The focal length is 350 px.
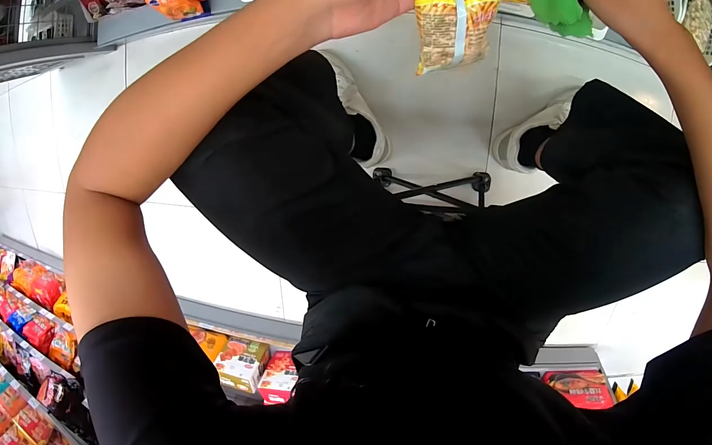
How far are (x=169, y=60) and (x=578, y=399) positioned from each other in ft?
3.397

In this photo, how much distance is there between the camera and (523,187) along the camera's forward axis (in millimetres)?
689

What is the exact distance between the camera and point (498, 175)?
0.714 meters

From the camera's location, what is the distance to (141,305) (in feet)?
0.651

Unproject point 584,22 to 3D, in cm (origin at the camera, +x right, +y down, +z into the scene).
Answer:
(16.8, -15.0, 18.2)

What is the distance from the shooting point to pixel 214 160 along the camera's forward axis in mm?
281

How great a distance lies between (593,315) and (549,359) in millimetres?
220

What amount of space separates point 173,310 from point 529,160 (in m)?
0.602

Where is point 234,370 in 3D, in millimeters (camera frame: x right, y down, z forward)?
(-321, 384, 808)

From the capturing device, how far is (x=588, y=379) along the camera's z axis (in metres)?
0.724

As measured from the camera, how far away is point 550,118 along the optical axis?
1.856 ft

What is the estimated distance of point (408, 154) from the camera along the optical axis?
782mm

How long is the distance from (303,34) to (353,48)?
0.500 metres

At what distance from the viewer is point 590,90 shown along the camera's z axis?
1.362ft

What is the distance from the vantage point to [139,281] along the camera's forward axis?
8.25 inches

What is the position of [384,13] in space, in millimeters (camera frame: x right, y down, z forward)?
(21, -164, 237)
